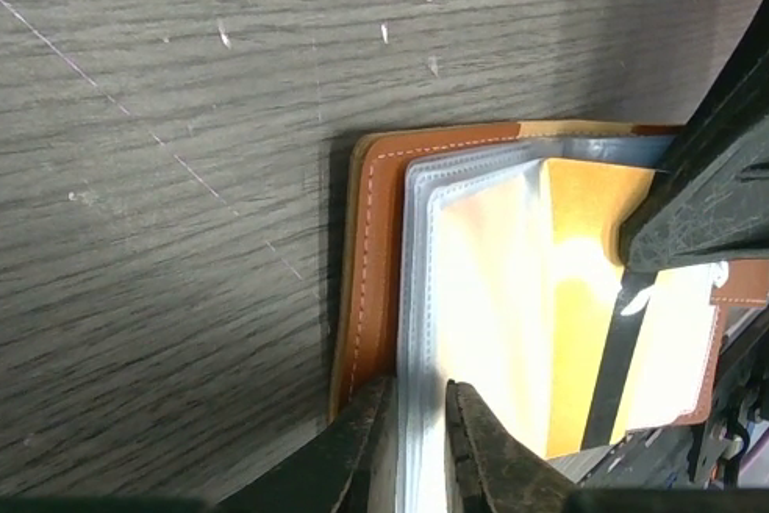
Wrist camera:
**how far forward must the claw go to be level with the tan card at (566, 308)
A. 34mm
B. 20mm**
A. 34mm

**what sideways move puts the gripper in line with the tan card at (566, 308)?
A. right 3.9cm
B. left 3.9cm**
A. right 3.9cm

